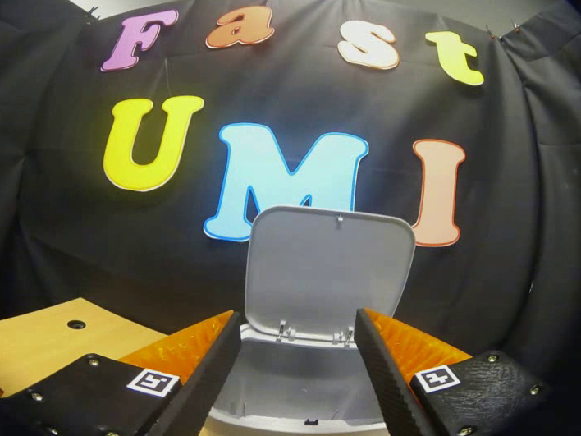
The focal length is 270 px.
In this image, the depth of the point at [403, 273] is roughly 29.2cm.
In this image, the depth of the point at [266, 57] is roughly 58.4cm.
In this image, the depth of the point at [293, 198] is roughly 56.7cm.
In this image, the depth of the point at [454, 342] is roughly 57.5cm.
In this image, the depth of the point at [172, 208] is roughly 58.0cm.
In this image, the depth of the point at [482, 263] is roughly 56.7cm.
The vector from the point at [403, 273] to the point at [454, 342] has a length of 56.5cm.
From the point at [266, 57] to the point at [172, 208] it is 51.8cm.
